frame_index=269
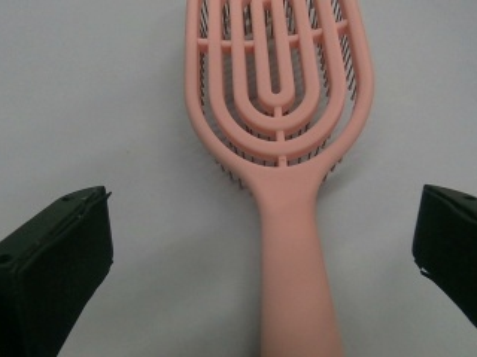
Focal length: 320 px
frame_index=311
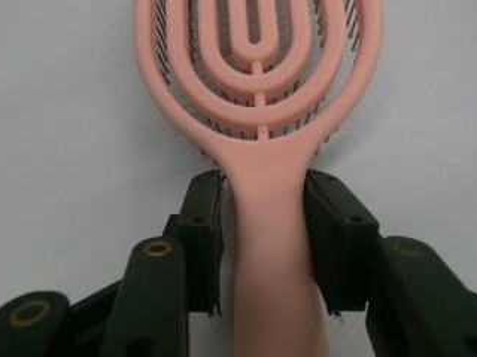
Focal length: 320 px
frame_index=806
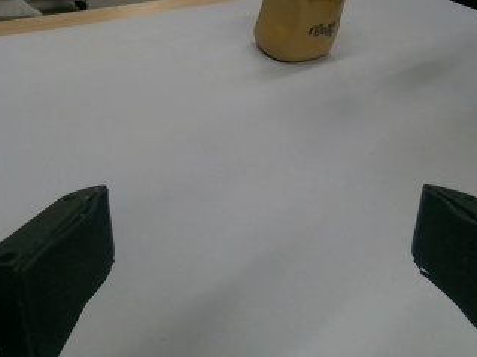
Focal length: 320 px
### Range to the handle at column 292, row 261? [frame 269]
Estimated at 109 millimeters.

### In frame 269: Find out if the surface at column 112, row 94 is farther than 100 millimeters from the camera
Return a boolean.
true

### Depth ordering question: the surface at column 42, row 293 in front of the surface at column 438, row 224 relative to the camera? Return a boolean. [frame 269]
true

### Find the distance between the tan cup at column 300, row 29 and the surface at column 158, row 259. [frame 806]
That's roughly 249 millimeters.

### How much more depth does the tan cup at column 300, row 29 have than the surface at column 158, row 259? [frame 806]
141 millimeters behind.

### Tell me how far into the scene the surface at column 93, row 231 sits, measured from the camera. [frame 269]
It's roughly 80 millimeters from the lens.

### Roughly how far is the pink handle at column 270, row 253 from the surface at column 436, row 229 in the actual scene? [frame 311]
Estimated: 71 millimeters.

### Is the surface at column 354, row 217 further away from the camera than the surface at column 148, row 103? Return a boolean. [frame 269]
false

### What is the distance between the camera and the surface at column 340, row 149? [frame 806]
The surface at column 340, row 149 sits about 238 millimeters away.

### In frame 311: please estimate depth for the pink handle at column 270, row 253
About 80 millimeters from the camera.

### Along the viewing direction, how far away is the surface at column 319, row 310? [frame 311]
79 millimeters, roughly.

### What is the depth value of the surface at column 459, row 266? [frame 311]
Its depth is about 112 millimeters.

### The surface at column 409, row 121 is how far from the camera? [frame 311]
Somewhere near 127 millimeters.

